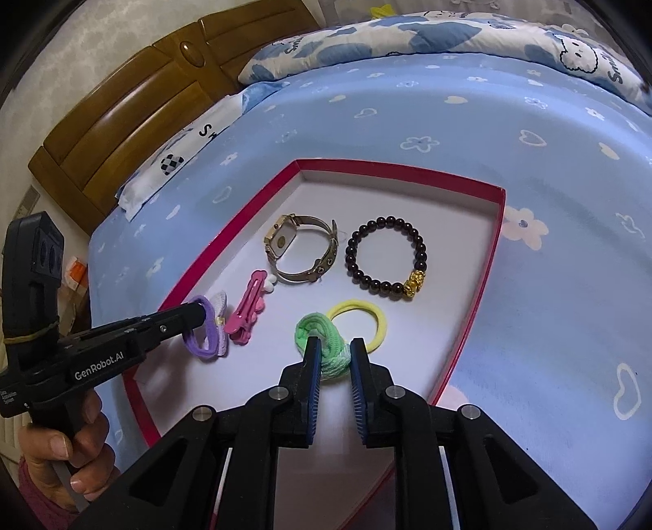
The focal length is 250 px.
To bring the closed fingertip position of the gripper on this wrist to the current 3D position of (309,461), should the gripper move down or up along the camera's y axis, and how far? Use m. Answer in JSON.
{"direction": "down", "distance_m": 0.065}

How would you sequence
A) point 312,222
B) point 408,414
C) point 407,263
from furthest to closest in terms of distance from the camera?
point 312,222, point 407,263, point 408,414

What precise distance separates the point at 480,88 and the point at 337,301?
17.26 inches

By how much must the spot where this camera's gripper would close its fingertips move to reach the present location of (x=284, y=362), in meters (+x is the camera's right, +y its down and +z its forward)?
(-0.031, 0.017, 0.025)

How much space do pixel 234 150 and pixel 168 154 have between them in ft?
1.111

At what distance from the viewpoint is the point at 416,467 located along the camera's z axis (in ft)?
0.143

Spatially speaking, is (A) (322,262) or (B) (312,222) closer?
(A) (322,262)

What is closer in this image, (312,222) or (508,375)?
(508,375)

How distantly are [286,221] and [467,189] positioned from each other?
0.487 feet

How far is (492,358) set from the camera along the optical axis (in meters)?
0.112

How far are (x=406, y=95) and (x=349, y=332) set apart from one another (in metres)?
0.399

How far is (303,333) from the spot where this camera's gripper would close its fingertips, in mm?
30

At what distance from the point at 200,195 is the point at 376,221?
0.345m

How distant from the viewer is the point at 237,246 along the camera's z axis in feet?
0.765

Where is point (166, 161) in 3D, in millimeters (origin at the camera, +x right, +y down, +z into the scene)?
(-496, -356, 578)

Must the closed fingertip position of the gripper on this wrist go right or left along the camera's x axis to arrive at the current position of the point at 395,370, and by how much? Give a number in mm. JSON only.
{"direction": "right", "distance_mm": 35}

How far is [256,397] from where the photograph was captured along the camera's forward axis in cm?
7.1

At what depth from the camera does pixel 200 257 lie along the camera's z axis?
208mm

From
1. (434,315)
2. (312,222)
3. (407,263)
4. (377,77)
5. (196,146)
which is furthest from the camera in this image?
(196,146)

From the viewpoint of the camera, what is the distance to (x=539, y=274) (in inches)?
4.86

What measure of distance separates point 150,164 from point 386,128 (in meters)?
0.852

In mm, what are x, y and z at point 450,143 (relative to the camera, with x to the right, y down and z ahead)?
(131, -148, 220)

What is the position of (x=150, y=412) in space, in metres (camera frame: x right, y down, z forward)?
(-0.164, 0.122, 0.160)

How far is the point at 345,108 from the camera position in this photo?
0.365m

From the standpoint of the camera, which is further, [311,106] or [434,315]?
[311,106]

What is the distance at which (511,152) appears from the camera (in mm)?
183

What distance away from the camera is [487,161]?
0.189 metres
